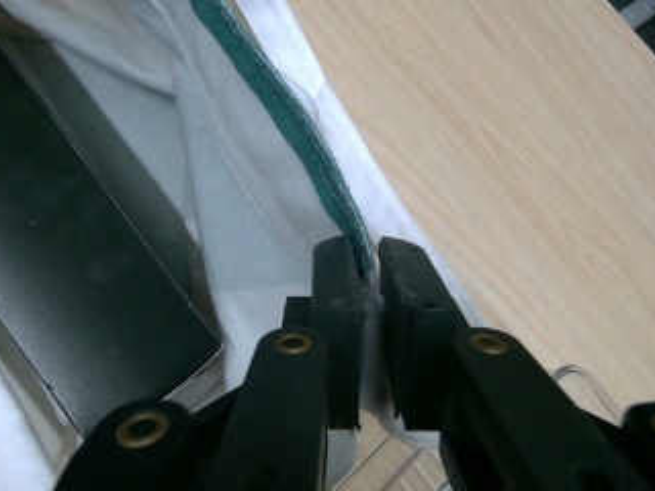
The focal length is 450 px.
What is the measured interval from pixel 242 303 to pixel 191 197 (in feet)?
0.17

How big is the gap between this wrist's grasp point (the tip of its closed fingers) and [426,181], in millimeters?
149

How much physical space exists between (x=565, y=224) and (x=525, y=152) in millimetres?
49

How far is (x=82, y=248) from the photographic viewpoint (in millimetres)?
144

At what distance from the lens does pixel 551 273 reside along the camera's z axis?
0.25 m

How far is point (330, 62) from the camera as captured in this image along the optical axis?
25.3 cm

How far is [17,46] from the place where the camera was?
0.21 m

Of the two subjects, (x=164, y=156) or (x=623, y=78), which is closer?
(x=164, y=156)

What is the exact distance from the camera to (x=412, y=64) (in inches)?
10.49

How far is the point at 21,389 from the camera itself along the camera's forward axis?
16.1cm

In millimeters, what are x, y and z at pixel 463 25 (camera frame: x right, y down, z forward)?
(87, -141, 284)

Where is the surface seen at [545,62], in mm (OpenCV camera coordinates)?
(145, -122, 294)

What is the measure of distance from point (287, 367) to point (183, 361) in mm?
91

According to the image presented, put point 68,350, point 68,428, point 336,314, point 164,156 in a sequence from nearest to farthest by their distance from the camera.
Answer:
point 336,314 → point 68,350 → point 68,428 → point 164,156

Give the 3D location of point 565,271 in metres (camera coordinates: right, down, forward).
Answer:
(0.138, 0.015, 0.256)

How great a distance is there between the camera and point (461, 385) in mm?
67

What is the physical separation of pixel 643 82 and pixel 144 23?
1.072 ft

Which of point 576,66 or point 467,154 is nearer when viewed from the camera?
point 467,154

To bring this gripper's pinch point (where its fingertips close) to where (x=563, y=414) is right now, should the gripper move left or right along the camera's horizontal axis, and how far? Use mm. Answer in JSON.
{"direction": "right", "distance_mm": 21}

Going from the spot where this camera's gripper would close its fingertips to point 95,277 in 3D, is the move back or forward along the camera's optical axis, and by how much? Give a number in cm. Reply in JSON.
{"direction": "forward", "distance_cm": 3.1}

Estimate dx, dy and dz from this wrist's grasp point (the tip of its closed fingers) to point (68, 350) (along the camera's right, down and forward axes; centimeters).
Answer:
(-8.9, 2.6, 2.4)

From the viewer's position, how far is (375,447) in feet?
0.67

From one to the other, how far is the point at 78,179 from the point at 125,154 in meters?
0.07

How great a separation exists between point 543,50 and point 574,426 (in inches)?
12.17

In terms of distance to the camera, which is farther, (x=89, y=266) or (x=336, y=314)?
(x=89, y=266)

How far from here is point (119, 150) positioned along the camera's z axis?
21.1 centimetres

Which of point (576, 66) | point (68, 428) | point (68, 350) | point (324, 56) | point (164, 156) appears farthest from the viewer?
point (576, 66)
